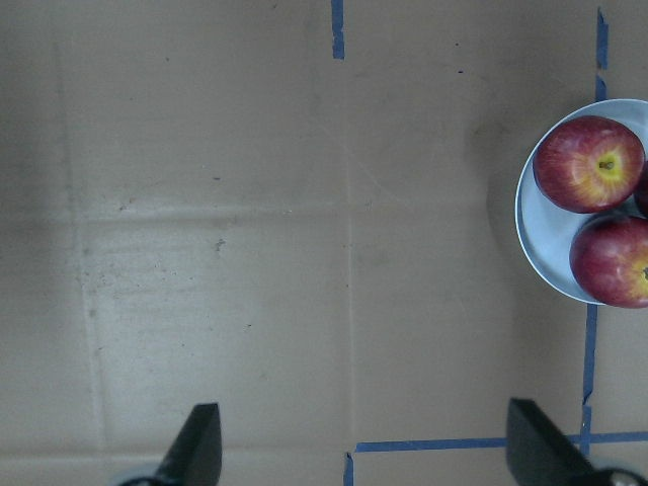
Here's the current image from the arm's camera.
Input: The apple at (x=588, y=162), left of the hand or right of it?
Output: right
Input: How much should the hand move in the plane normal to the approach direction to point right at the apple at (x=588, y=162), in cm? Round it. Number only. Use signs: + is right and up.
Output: (19, 10)
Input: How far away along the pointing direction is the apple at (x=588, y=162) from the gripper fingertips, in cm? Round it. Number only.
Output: 21
